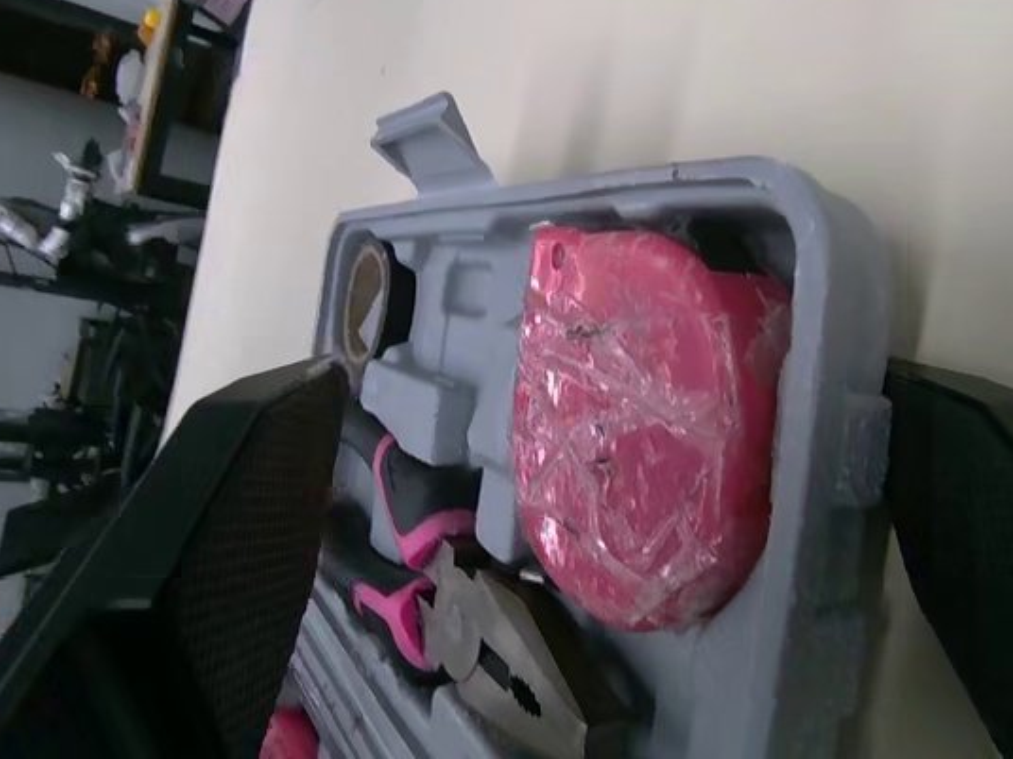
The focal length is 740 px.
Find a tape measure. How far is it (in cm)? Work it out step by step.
Pixel: (639, 418)
Edge pixels: (623, 630), (665, 234)
Apparent size = √((665 − 623)² + (630 − 234)²) = 398 px
True size ≈ 5.6 cm
Distance from the camera = focal length × true size / apparent size = 740 × 5.6 / 398 = 10.4 cm
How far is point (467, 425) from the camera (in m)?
0.168
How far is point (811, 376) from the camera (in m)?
0.083
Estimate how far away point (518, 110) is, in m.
0.213
